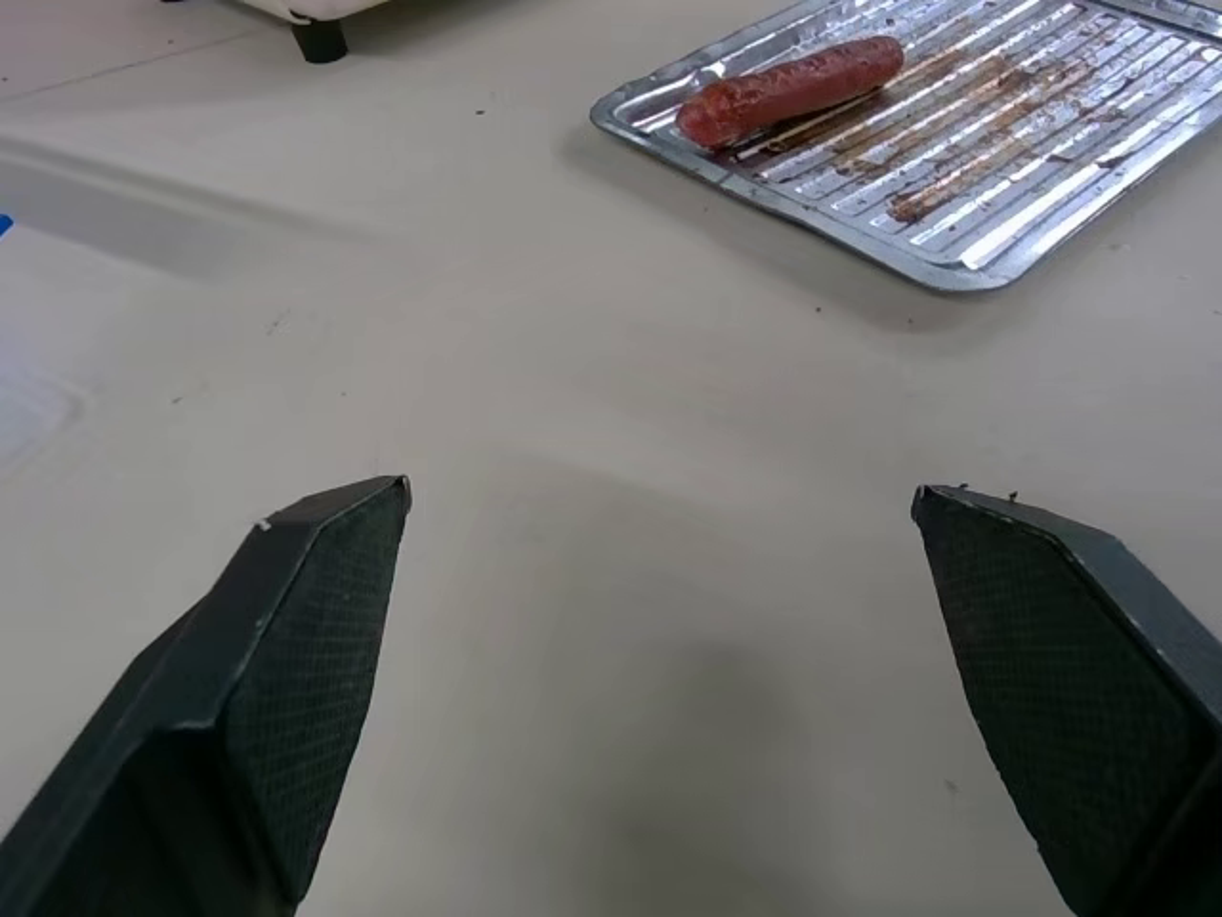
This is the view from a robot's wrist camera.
1. How wide does the sausage @ (x=736, y=106) measure? [centimetres] Tell me briefly.
Side to side, the width of the sausage @ (x=736, y=106) is about 1.6 centimeters.
